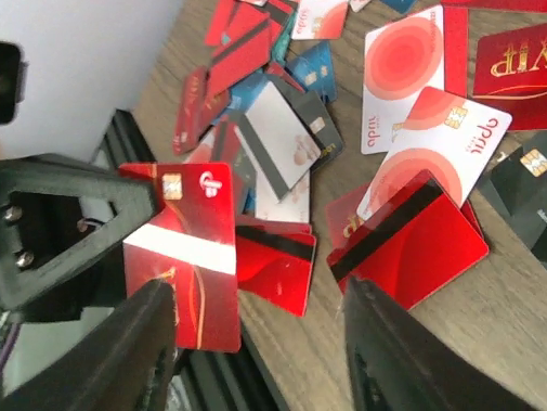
If the white card at (404,51) is going to bump into the black VIP card at (544,189) by moving sideways, it has to move which way in the picture, right or left?
Answer:
right
Sideways bump of the gold-printed red card at (539,71) with the gripper: leading edge is left or right, camera view?
Answer:
right
A caption banner slides in from one edge of the photo. From which edge, bottom or top, must it come to cover the black VIP card at (544,189) before the gold-printed red card at (539,71)?
Answer:
bottom
To carry the black VIP card at (544,189) over to the white card at (404,51), should the arm head toward the right side of the frame?
Answer:
no
Starting from the middle of the photo, should the arm slide left or right to avoid the gold-printed red card at (539,71)?
Answer:
left
